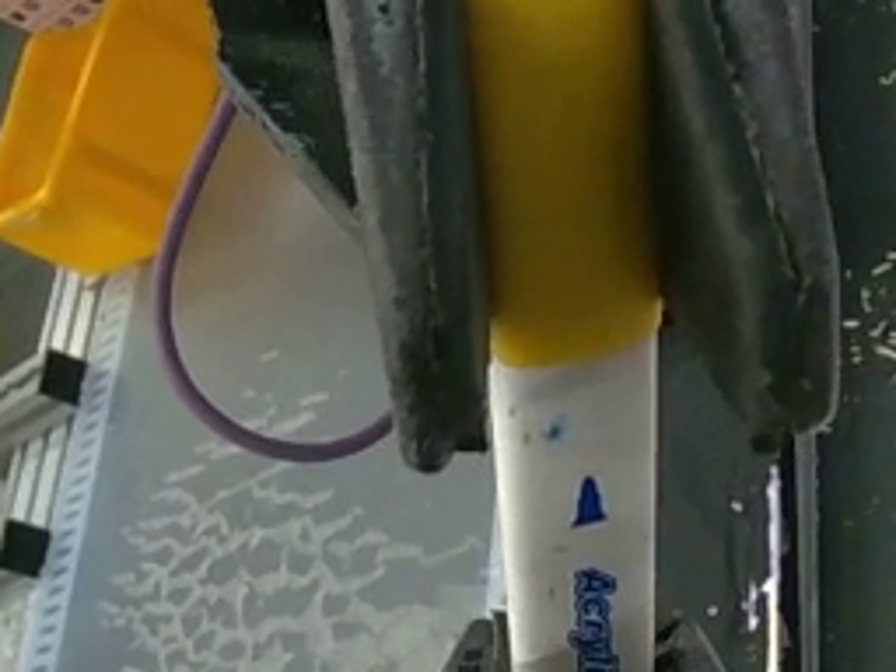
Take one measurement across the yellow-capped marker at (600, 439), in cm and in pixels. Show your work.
Real size ≈ 1.2 cm
Endpoints: (496, 447), (657, 436)
Size in pixels = √((657 - 496)² + (447 - 436)²) = 161 px
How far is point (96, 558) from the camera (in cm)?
71.8
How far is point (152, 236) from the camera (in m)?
0.779
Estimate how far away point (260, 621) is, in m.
0.587
